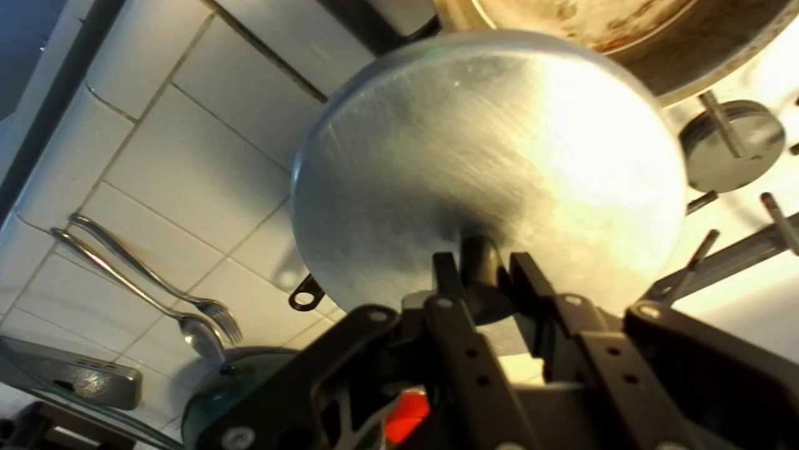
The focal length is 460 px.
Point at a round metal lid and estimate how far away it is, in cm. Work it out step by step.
Pixel: (492, 136)
Endpoints: (294, 169), (684, 173)
Span in pixels = sqrt((684 - 294)**2 + (173 - 169)**2) = 390 px
True span ~ 13.7 cm
Depth = focal length * true span / span in pixels = 460 * 13.7 / 390 = 16.2 cm
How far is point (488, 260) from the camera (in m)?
0.164
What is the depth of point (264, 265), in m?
0.407
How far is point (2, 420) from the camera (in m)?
0.586
